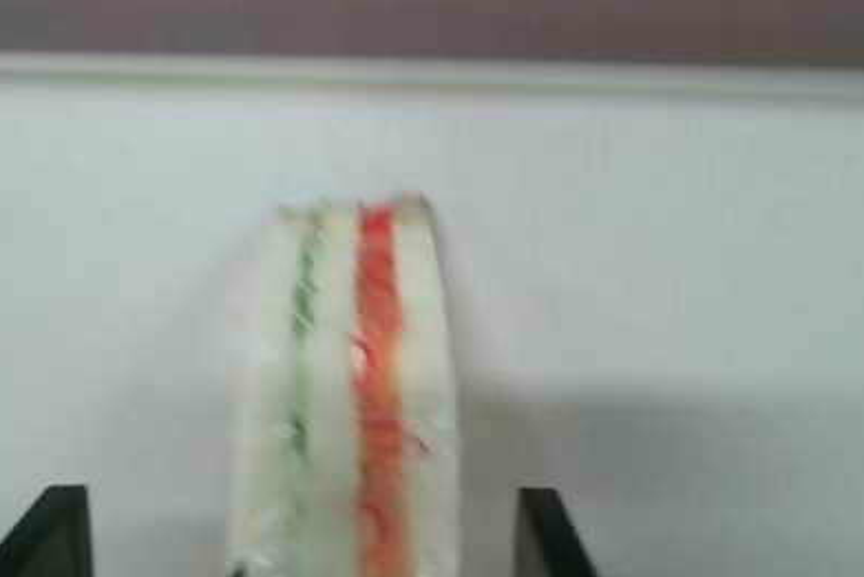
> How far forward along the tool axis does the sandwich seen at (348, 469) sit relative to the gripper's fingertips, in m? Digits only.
0.043
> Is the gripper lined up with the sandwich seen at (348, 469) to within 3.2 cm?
yes
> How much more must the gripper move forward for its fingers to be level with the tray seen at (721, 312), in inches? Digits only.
3.8
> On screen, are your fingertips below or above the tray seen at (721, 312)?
below
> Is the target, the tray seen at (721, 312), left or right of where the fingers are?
right
